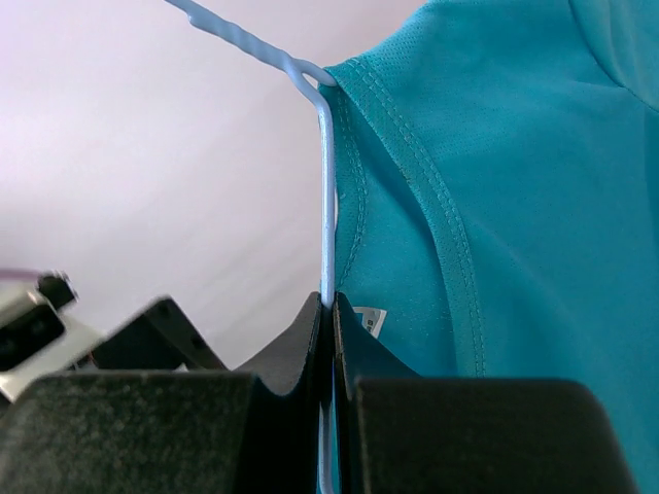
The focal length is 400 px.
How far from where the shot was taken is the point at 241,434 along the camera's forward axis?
0.104 ft

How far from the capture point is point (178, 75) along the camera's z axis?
53.2 centimetres

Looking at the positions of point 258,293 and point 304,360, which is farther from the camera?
point 258,293

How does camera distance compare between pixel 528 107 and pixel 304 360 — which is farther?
pixel 528 107

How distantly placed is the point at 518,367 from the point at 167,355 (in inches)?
8.87

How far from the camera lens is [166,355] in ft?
0.920

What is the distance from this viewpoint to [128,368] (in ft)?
0.874

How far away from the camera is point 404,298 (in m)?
0.157

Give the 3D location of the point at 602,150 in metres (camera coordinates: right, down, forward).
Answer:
(0.144, -0.054, 0.214)

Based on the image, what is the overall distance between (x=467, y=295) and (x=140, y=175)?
0.557 meters

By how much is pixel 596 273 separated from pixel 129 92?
22.31 inches

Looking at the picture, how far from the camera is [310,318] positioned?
112 mm

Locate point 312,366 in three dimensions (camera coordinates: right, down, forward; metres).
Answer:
(-0.004, 0.023, 0.080)

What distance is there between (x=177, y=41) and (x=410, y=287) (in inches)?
20.13

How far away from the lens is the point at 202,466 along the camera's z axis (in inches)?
1.18

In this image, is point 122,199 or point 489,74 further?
point 122,199

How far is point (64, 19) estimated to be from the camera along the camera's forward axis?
47.7 cm
